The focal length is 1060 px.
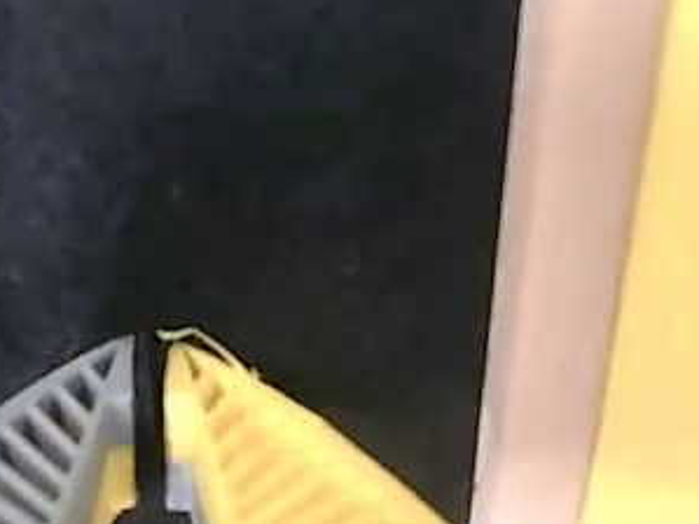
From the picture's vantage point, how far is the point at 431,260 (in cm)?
11.5

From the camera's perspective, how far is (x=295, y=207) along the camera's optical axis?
0.359 ft

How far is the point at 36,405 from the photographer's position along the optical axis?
0.11 metres

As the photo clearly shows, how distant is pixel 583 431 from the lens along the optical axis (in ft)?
0.42

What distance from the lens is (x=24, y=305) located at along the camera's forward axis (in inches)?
4.46

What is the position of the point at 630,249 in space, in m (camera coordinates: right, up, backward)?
(0.029, 0.001, -0.116)

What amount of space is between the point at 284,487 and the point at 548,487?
0.04 meters

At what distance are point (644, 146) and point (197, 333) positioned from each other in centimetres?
5.0

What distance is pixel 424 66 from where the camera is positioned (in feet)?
0.34

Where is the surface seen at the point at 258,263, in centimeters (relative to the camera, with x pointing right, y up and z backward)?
(-1.0, 0.0, -11.2)

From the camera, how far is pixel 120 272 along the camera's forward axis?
0.11 meters

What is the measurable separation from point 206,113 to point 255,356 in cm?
3.0

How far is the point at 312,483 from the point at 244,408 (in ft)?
0.04

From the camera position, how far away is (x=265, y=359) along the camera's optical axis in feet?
0.39

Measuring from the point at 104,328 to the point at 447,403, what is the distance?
0.04 metres

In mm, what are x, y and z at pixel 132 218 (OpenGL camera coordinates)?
(-23, 4, -109)

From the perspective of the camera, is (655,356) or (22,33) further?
(655,356)

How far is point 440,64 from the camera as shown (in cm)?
10.4

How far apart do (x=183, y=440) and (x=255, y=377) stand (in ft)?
0.04
